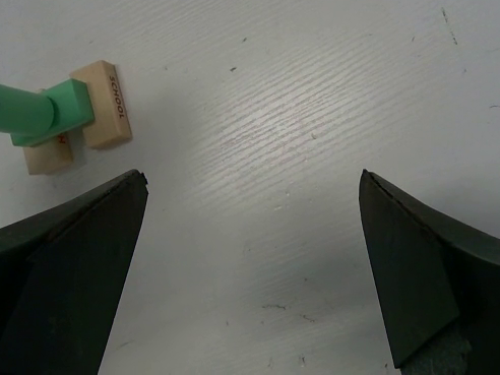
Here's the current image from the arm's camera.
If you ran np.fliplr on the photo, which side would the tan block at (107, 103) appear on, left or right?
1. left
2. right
2. right
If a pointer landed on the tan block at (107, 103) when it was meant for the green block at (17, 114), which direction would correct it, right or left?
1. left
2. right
1. left
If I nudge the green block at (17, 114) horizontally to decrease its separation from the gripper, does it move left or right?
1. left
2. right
2. right
